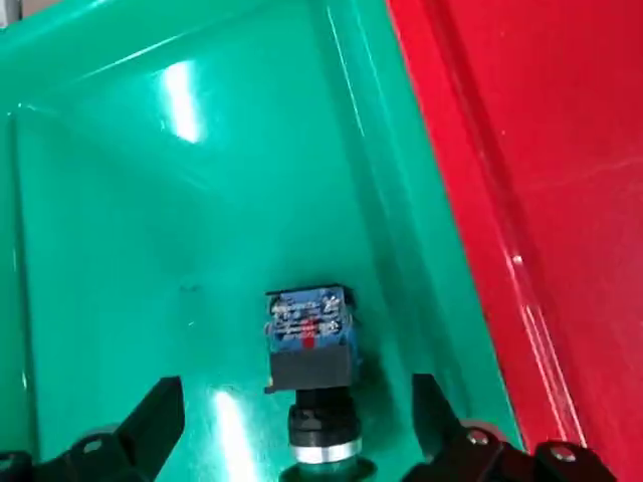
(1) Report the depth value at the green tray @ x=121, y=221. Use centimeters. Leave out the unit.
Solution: 21.8
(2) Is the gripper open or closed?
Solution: It's open.
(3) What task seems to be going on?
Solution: Picking a small part from a tray.
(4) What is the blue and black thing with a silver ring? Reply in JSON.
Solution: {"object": "electrical switch or push-button component"}
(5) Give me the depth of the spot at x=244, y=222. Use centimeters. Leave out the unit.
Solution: 20.0
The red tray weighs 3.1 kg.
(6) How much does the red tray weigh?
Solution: The red tray weighs 3.1 kg.
